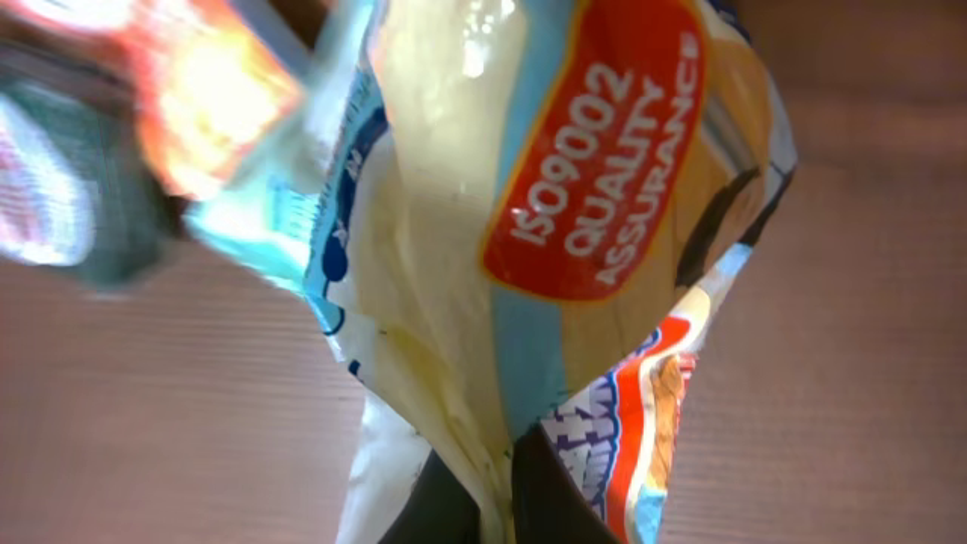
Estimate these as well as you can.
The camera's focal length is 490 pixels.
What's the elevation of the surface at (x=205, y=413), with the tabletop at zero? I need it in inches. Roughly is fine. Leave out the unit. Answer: 0
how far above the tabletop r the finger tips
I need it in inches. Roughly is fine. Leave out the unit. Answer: 3
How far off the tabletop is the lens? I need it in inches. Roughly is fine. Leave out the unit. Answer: 6
